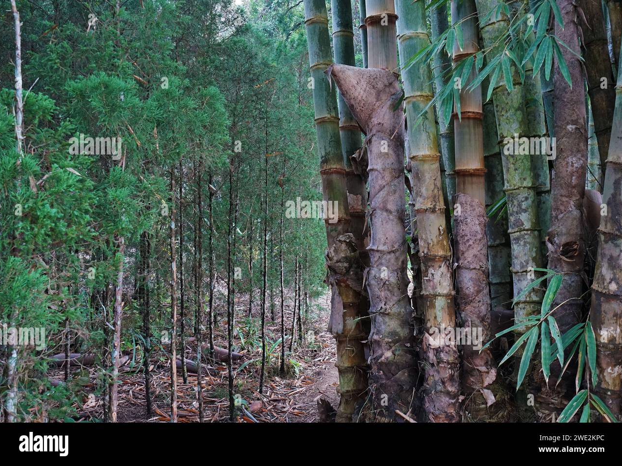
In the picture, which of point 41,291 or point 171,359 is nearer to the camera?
point 41,291

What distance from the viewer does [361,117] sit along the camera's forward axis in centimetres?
222

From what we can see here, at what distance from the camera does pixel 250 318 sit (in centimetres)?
555

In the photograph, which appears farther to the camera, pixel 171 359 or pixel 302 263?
pixel 302 263

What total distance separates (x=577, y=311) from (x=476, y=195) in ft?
2.12

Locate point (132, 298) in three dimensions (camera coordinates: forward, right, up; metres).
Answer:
(4.12, -1.69, -0.62)

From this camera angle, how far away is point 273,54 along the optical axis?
4923mm

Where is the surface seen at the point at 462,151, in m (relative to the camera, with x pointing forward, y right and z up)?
(2.03, 0.70, 0.38)

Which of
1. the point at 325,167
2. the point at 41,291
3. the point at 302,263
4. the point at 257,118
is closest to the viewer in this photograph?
the point at 41,291

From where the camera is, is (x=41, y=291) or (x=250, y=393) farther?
(x=250, y=393)

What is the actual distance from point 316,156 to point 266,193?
127 cm

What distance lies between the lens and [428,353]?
201cm

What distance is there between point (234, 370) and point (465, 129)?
11.5ft

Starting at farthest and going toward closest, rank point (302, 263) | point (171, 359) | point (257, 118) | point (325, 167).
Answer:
point (302, 263) > point (257, 118) > point (171, 359) > point (325, 167)

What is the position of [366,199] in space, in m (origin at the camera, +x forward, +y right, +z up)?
(2.58, 0.33, 0.20)

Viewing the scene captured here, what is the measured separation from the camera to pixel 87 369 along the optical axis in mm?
2674

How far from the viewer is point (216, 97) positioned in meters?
2.79

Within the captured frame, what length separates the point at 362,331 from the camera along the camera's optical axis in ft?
7.66

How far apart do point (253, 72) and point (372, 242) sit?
2.44 m

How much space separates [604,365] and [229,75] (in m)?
3.35

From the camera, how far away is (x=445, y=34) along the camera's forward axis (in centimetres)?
180

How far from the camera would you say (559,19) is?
1600 mm

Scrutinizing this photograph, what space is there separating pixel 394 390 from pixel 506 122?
1.36 meters
